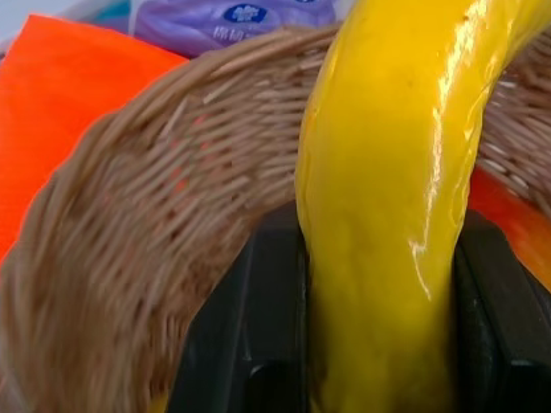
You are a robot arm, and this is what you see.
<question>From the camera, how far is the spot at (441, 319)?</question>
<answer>6.7 centimeters.</answer>
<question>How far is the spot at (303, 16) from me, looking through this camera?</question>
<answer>32.2 centimeters.</answer>
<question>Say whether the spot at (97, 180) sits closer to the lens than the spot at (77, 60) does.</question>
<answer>Yes.</answer>
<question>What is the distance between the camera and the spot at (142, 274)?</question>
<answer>20.3 centimeters.</answer>
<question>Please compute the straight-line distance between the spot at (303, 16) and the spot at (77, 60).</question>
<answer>14.3 centimeters.</answer>
